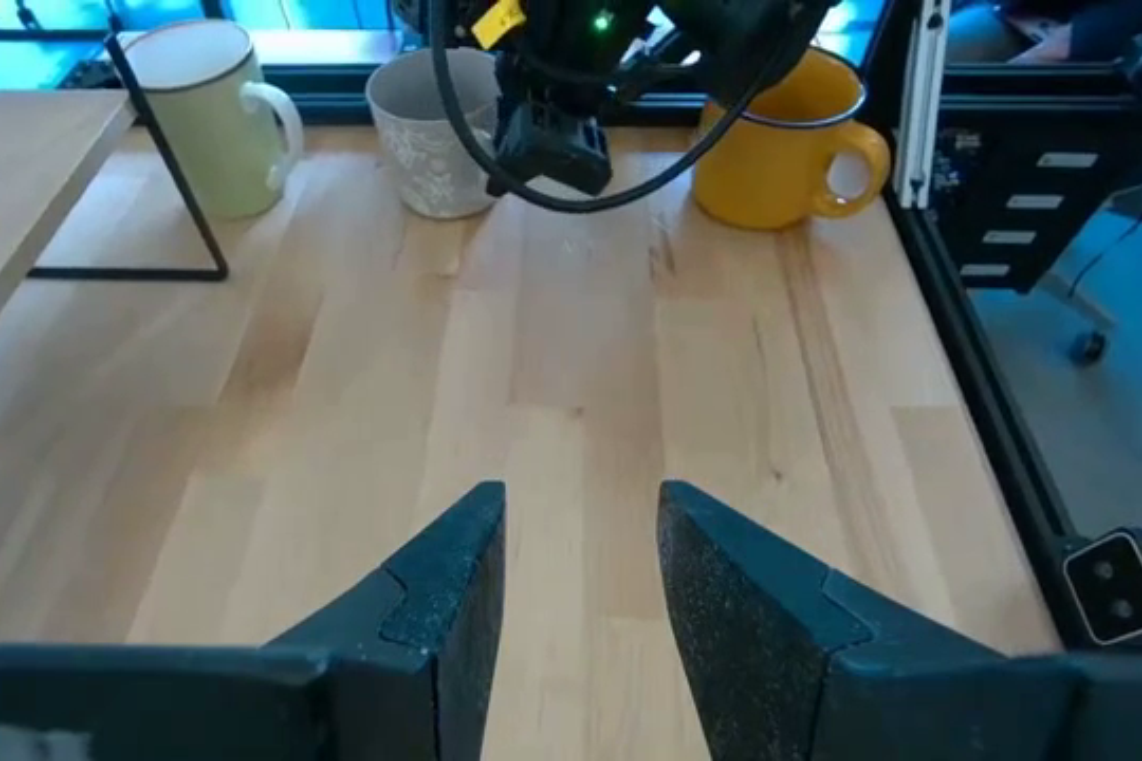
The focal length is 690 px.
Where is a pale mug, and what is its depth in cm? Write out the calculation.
Position in the image: (193, 60)
Endpoints: (167, 140), (275, 87)
Size in pixels = sqrt((275 - 167)**2 + (140 - 87)**2) = 120 px
Actual size ~ 8.4 cm
Depth = focal length * actual size / size in pixels = 690 * 8.4 / 120 = 48.3 cm
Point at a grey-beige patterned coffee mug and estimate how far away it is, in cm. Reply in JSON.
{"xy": [436, 172], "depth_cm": 51.0}
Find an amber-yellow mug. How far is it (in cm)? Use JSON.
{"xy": [760, 178], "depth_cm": 49.1}
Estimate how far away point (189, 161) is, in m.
0.497
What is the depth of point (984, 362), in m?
0.444
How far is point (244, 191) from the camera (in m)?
0.535
